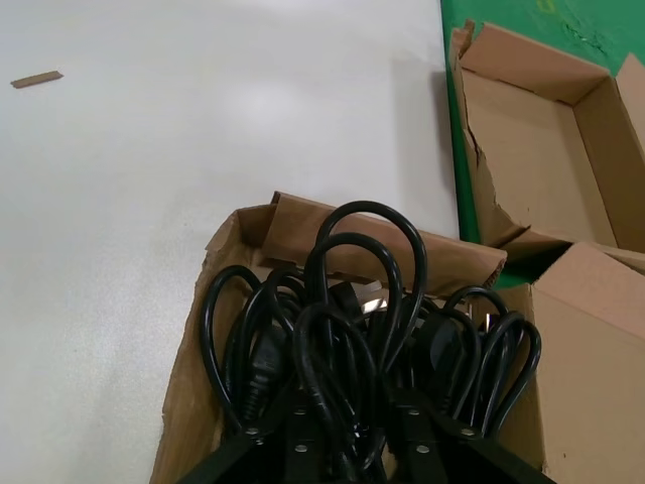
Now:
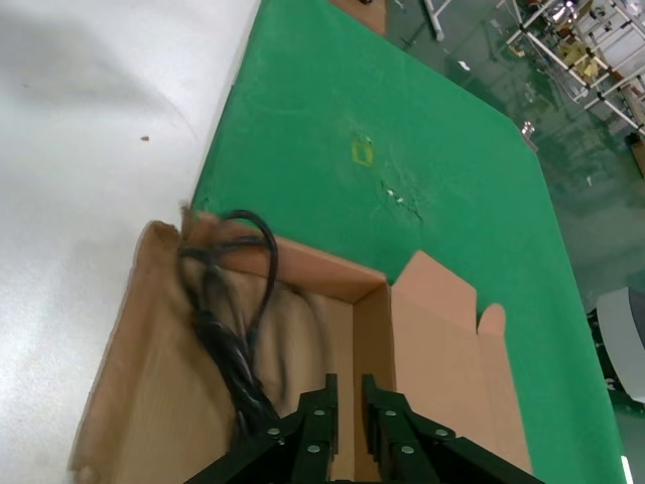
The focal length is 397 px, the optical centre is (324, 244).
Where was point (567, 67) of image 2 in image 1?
out of view
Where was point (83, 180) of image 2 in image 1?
[379, 25]
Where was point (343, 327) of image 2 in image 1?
[570, 121]
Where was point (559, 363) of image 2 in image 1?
out of view
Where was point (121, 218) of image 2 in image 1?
[409, 48]
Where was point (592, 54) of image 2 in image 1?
out of view
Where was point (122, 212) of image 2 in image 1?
[408, 44]
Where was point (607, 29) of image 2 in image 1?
out of view
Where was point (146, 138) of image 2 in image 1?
out of view
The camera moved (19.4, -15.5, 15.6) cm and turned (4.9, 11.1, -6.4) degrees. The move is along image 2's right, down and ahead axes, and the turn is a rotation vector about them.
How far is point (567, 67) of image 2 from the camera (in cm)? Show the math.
Same point in image 1: out of view, so can't triangulate
Estimated depth ~ 363.8 cm
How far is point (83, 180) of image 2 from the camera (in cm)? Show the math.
Same point in image 1: (379, 25)
Lens distortion: small
Without the rotation = (379, 25) rotated by (-4.9, -11.1, 6.4) degrees = (322, 73)
Shift in x = 322 - 83 = 239 px
Pixels from centre = 322 - 324 = -2 px
Depth = (focal length * move right - pixels from centre * move ahead) / shift = (397 * 19.4 - (-2) * 15.6) / 239 = (7701.8 - (-31.2)) / 239 = 7733 / 239 = 32.4 cm
